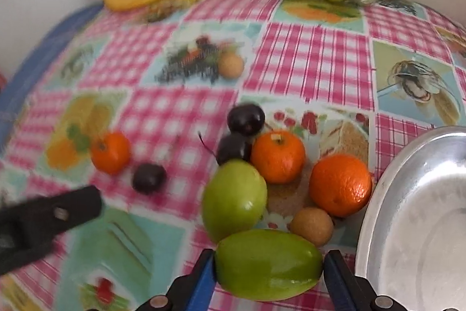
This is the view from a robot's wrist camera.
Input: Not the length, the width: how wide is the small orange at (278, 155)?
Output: 3.5 cm
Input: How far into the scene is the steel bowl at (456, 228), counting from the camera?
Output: 15.8 cm
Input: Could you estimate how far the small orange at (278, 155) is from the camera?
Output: 15.6 cm
